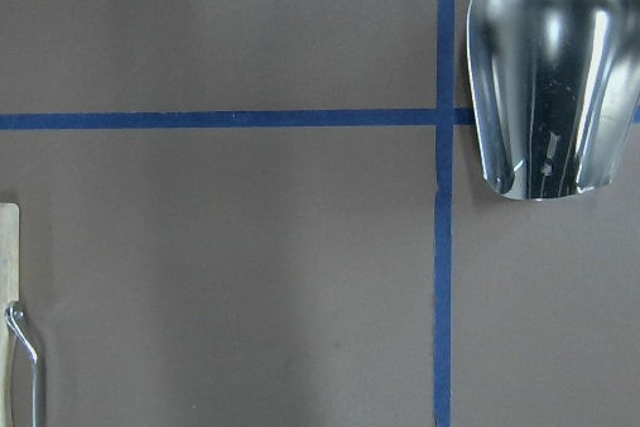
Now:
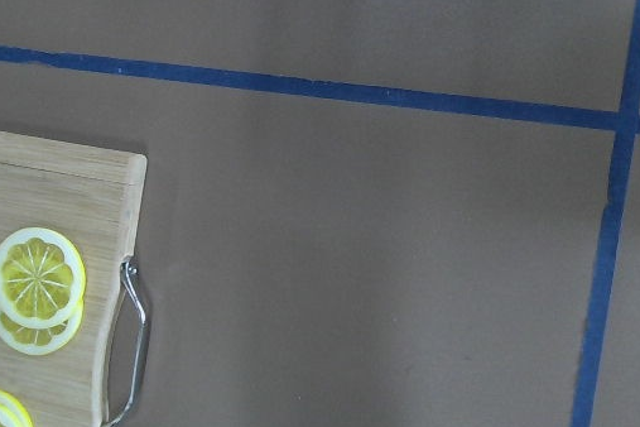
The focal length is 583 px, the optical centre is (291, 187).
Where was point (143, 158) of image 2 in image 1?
[14, 207]
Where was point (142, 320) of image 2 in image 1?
[34, 360]
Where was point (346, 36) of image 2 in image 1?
[189, 67]
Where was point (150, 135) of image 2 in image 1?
[18, 184]
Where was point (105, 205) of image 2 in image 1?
out of view
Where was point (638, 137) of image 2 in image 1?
[455, 127]
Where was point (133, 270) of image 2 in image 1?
[19, 314]
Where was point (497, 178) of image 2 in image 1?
[342, 181]
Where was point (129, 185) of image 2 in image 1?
[2, 234]
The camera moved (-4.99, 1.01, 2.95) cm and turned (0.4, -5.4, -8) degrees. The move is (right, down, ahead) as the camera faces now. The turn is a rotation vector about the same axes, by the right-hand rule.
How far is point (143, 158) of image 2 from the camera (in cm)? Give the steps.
Same point in image 1: (14, 207)
Lens distortion: small
Without the rotation = (14, 207) rotated by (-0.4, 5.4, 8) degrees = (78, 177)
Disparity in x = 78 − 143 = -65 px
Pixels from centre = 78 − 291 = -213 px
Depth = (focal length × move right − pixels from centre × move ahead) / disparity = (583 × (-4.99) − (-213) × 2.95) / (-65) = (-2909.17 − (-628.35)) / (-65) = -2280.82 / (-65) = 35.1 cm
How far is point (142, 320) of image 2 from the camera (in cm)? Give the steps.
Same point in image 1: (34, 360)
Lens distortion: small
Without the rotation = (34, 360) rotated by (-0.4, 5.4, 8) degrees = (76, 325)
Disparity in x = 76 − 142 = -66 px
Pixels from centre = 76 − 291 = -215 px
Depth = (focal length × move right − pixels from centre × move ahead) / disparity = (583 × (-4.99) − (-215) × 2.95) / (-66) = (-2909.17 − (-634.25)) / (-66) = -2274.92 / (-66) = 34.5 cm
